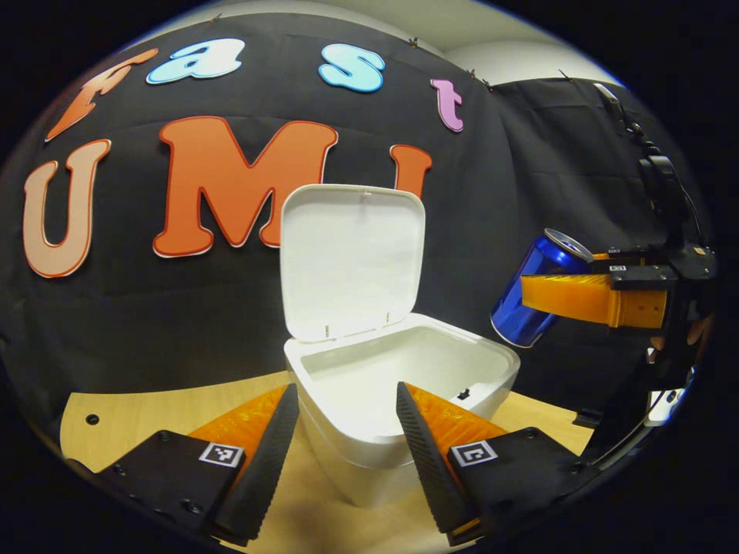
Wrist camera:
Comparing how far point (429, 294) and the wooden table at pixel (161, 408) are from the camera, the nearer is the wooden table at pixel (161, 408).
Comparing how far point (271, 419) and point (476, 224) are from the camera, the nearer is point (271, 419).
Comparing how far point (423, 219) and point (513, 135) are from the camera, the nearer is point (423, 219).
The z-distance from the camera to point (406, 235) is thirty-two centimetres.
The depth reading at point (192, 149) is thirty centimetres.
